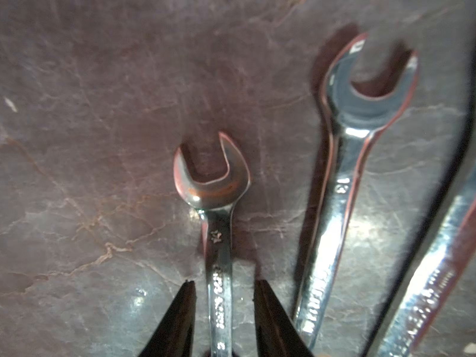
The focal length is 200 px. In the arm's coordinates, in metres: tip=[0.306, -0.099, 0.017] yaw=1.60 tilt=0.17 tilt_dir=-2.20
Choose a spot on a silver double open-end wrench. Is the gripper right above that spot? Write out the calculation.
Silver double open-end wrench: at (416, 311)
Where the gripper would land: (225, 286)
Error right in the image: about 0.084 m
Error up in the image: about -0.001 m
Image right, in the arm's axes = (cos(yaw), sin(yaw)) = (cos(1.60), sin(1.60)) = (-0.029, 1.000)
Image up, in the arm's axes = (-sin(yaw), cos(yaw)) = (-1.000, -0.029)
Move = error right * image right + error up * image up = 0.084 * (-0.029, 1.000) + (-0.001) * (-1.000, -0.029) = (-0.001, 0.084) m
Goal = tip + move = (0.306, -0.099) + (-0.001, 0.084) = (0.305, -0.015) m
Distance to move = sqrt((-0.001)^2 + 0.084^2) = 0.084 m
Lined up (within 0.02 m)? 0.084 >= 0.02, so no
